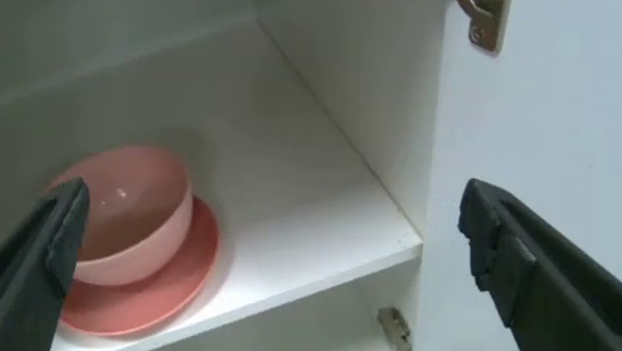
<question>I want to know how far point (327, 323) is from the camera.</question>
<answer>0.661m.</answer>
<question>Is point (564, 177) nearer to the point the photo was taken from than point (231, 210)? (Y/N)</question>
<answer>Y.</answer>
<question>Depth check: is point (165, 192) in front of point (120, 33) from the camera's point of view? (Y/N)</question>
<answer>Y.</answer>
<question>How distant is point (141, 347) from point (165, 192)?</question>
<answer>0.138m.</answer>
<question>Please report how much more distance separates the camera from point (111, 230) than from point (141, 347).</question>
<answer>0.076m.</answer>
<question>In the actual world, point (327, 323) is how far from point (111, 230)?</question>
<answer>0.338m.</answer>
